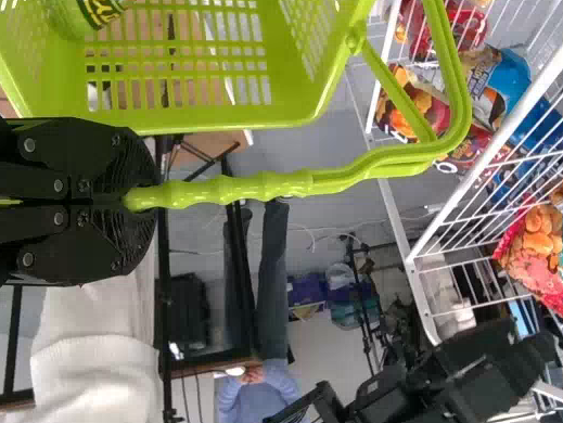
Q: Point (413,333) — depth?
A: About 2.865 metres.
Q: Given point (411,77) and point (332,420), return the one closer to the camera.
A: That would be point (332,420).
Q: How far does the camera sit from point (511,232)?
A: 0.657 metres or so.
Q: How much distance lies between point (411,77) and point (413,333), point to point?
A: 2.523 metres
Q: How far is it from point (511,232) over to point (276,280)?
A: 1.546 metres or so.
